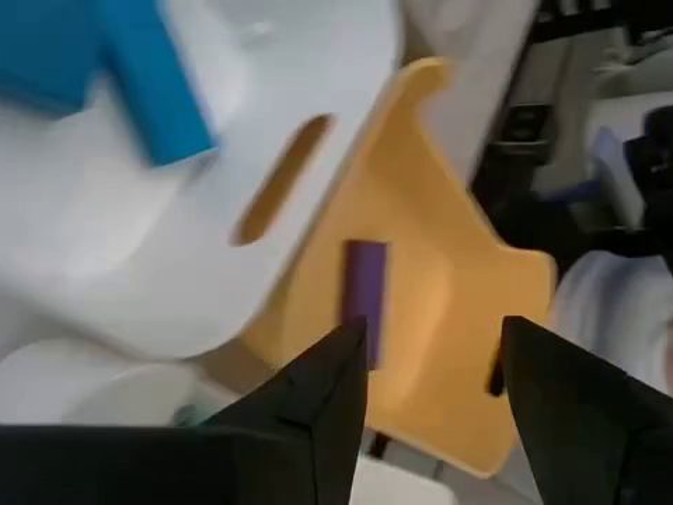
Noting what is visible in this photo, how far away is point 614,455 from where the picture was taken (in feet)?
0.182

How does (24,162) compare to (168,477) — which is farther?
(24,162)

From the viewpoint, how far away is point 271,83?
7.44 inches

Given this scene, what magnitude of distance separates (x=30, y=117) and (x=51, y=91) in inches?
1.27

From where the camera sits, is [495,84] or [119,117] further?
[495,84]

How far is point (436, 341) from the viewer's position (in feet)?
1.016

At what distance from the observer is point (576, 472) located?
0.215 feet

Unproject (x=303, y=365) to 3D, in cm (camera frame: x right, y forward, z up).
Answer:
(-0.5, 7.7, -1.9)

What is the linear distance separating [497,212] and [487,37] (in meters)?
0.145

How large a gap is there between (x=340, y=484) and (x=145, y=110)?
135 mm

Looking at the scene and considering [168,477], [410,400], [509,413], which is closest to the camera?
[168,477]

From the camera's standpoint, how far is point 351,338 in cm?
8.9

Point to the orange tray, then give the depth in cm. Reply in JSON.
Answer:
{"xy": [453, 314], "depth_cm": 31.3}

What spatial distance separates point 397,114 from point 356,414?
0.524ft

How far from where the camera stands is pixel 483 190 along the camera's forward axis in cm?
36.3

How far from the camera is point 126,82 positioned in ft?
0.508

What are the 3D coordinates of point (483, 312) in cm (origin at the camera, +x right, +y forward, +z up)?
(10.1, 30.2, -4.1)

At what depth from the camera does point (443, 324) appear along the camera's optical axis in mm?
313
